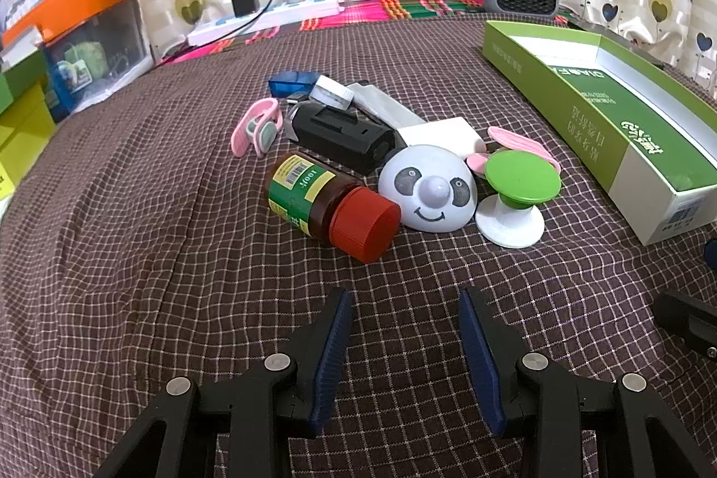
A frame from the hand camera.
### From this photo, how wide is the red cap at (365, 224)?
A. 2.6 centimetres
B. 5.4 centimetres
A. 2.6 centimetres

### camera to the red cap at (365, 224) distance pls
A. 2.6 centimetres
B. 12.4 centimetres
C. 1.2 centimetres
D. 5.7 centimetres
B. 12.4 centimetres

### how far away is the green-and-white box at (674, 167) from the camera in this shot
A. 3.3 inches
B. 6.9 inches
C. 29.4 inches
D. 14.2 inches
B. 6.9 inches

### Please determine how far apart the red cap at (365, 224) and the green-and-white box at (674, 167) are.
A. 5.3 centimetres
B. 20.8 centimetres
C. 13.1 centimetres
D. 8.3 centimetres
B. 20.8 centimetres

